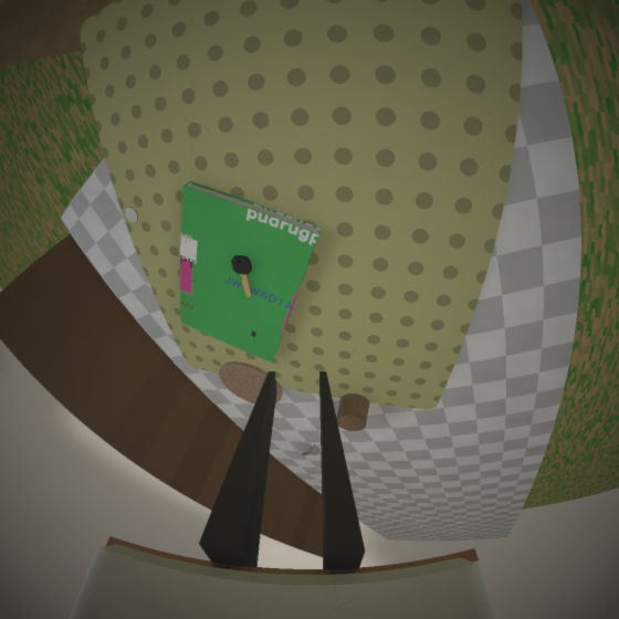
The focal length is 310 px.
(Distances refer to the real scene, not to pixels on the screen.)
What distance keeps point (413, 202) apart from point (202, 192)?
0.172 m

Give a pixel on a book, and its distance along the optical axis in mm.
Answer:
[216, 280], 304 mm

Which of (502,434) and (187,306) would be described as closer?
(187,306)

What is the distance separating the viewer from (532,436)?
14.54 inches

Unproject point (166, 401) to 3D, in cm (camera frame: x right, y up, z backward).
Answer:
(-37.6, -24.2, -73.2)

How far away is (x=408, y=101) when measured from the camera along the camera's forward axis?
0.168m

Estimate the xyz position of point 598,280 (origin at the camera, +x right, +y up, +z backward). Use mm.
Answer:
(1240, 126, -918)

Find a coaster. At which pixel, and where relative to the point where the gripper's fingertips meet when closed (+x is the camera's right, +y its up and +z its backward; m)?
[245, 380], offset (-0.084, -0.060, -0.250)

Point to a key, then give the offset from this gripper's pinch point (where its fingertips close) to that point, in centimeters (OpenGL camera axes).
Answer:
(242,269), offset (-5.5, 8.0, -9.8)

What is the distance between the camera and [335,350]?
1.132ft

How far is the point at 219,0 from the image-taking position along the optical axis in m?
0.139

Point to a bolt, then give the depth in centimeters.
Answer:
(313, 451), 52.3 centimeters

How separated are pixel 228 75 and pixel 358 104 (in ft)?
0.330

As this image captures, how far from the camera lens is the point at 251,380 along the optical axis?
427 millimetres

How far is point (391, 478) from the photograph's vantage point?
22.39 inches

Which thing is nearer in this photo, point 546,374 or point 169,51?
point 169,51

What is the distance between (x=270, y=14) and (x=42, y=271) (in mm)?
667

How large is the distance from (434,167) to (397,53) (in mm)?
85

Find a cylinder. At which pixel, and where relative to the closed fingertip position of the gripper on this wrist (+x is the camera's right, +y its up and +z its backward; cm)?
[353, 412], offset (6.1, -8.5, -18.5)

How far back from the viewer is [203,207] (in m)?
0.250

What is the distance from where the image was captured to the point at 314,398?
426mm

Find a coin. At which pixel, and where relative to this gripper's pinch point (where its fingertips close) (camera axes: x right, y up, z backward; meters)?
(132,214), offset (-0.186, 0.145, -0.107)
